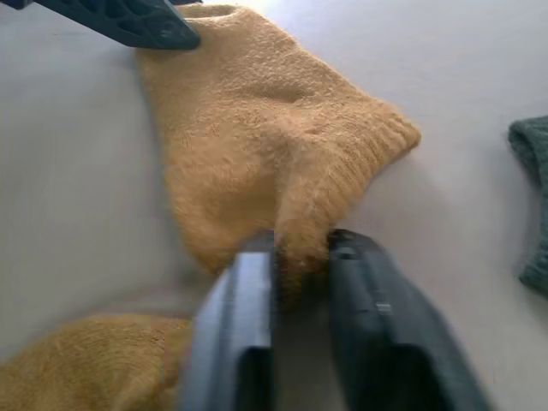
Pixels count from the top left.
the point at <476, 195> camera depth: 109 millimeters.
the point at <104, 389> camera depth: 78 millimeters.
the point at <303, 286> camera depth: 84 millimeters.
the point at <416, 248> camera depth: 98 millimeters.
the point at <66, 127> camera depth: 149 millimeters.
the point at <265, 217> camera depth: 98 millimeters.
